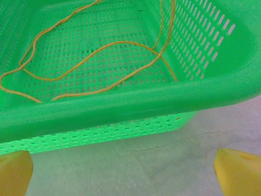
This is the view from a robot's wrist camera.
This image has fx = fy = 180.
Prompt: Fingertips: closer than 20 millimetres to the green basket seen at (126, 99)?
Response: no

